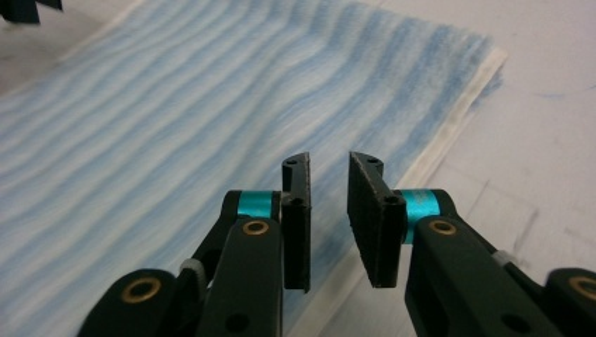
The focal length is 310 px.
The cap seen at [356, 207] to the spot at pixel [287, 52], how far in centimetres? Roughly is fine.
No cap in this image

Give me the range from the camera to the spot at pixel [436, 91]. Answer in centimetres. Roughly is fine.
~16 cm

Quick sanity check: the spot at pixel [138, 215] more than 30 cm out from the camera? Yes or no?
No

